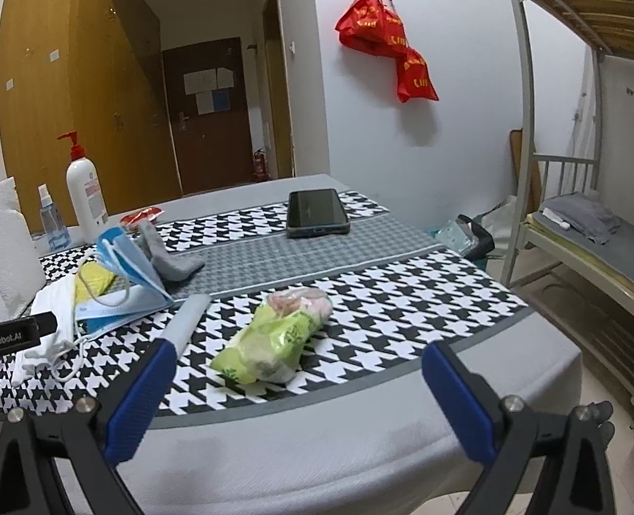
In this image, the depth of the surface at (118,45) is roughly 1407 millimetres.
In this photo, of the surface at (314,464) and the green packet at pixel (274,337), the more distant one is the green packet at pixel (274,337).
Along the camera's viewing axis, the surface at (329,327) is 209 millimetres out.
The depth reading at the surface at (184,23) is 2615 millimetres.
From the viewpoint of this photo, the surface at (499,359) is 161 millimetres away.
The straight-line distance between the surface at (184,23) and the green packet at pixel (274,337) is 4271 millimetres.
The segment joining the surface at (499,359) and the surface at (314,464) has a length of 133 millimetres.
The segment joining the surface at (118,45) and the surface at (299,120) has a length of 1603 millimetres.
